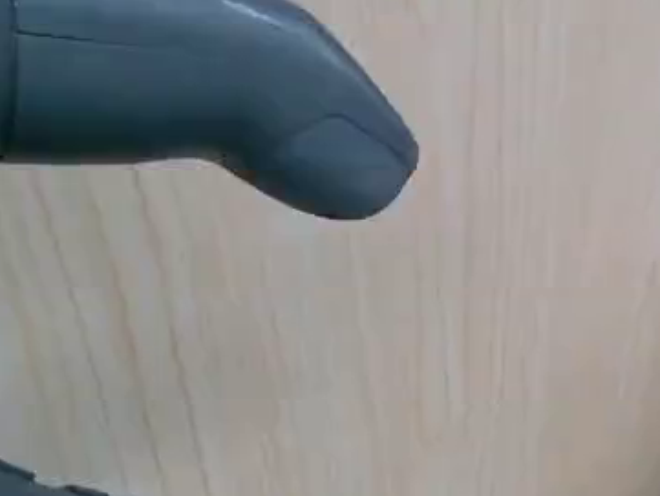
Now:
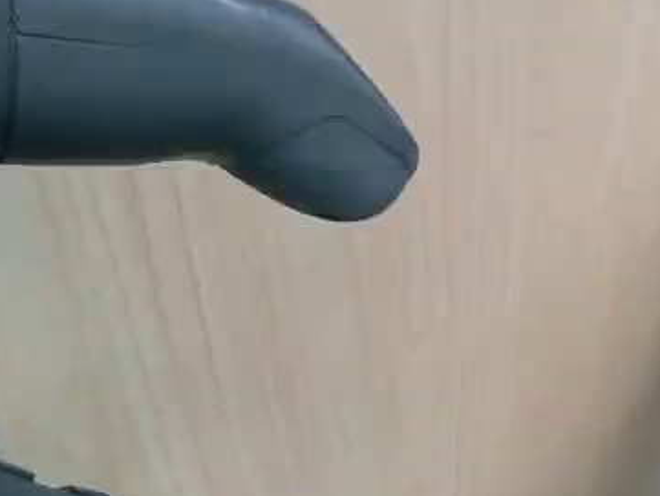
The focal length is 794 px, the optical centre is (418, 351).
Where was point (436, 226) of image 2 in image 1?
[454, 323]
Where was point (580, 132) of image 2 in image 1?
[614, 226]
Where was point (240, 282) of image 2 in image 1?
[239, 383]
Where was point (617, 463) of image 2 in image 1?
out of view
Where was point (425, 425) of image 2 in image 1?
out of view
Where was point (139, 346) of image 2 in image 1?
[127, 450]
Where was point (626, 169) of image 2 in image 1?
out of view
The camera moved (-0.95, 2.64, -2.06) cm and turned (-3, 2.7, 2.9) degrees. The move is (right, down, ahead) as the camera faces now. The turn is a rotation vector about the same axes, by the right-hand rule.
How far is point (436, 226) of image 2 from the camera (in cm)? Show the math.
Same point in image 1: (454, 323)
Lens distortion: small
Without the rotation = (454, 323) rotated by (3, -2.7, -2.9) degrees = (414, 280)
Shift in y = 280 - 226 = 54 px
Pixels from centre = 280 - 351 = -71 px
Depth = (focal length * move down - pixels from centre * move ahead) / shift = (794 * 2.64 - (-71) * (-2.06)) / 54 = (2096.16 - 146.26) / 54 = 1949.9 / 54 = 36.1 cm
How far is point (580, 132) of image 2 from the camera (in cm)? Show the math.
Same point in image 1: (614, 226)
Lens distortion: small
Without the rotation = (614, 226) rotated by (3, -2.7, -2.9) degrees = (569, 176)
Shift in y = 176 - 132 = 44 px
Pixels from centre = 176 - 351 = -175 px
Depth = (focal length * move down - pixels from centre * move ahead) / shift = (794 * 2.64 - (-175) * (-2.06)) / 44 = (2096.16 - 360.5) / 44 = 1735.66 / 44 = 39.4 cm
